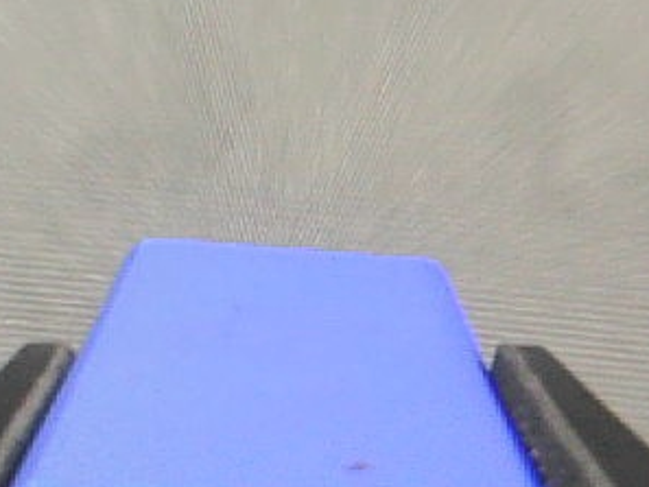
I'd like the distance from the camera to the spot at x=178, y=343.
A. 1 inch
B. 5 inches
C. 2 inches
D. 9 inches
B
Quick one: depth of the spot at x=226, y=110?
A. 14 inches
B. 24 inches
A
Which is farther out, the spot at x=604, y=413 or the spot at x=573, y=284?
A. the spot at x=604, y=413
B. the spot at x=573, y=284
B
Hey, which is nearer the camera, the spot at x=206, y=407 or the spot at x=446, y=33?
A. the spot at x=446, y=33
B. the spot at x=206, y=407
B
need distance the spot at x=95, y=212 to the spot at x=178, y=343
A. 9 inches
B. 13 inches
A
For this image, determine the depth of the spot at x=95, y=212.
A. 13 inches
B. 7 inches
A
